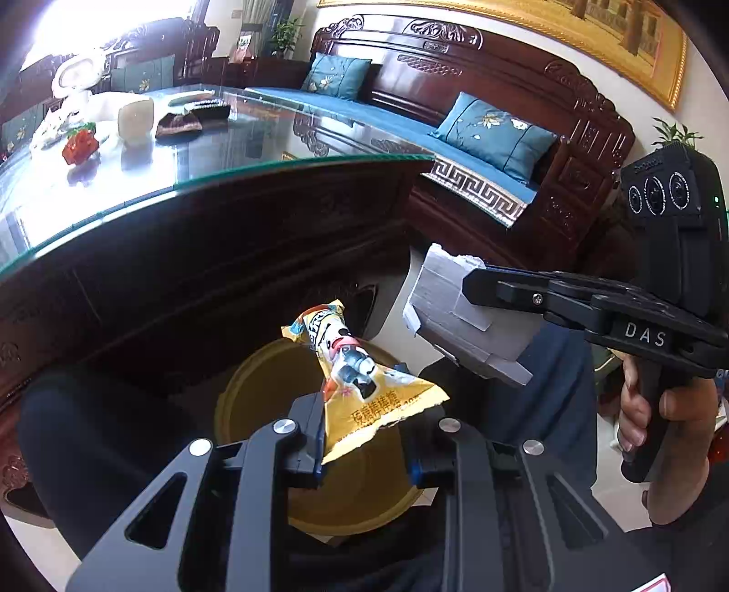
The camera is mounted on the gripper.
**Find the depth of pixel (306, 89). Report lengths in mm. Tell me briefly.**
Depth: 1467mm.

**Let me know the depth of pixel (562, 333). Report lengths in mm. Tell me briefly.**
Roughly 266mm.

**What's the depth of pixel (333, 243) in this frame? Report lengths in mm. Tell me briefly.**
About 388mm.

**From the camera, how far is pixel (244, 455)? Report lengths in mm. Tell me briefly.**
Roughly 63mm.

**What's the distance from my viewpoint to pixel (448, 209)? Report lengths in mm. Tell me briefly.**
Roughly 816mm.

**Estimate the camera's range to pixel (294, 296). Report lengths in mm. Tell me briefly.**
I'd estimate 378mm.

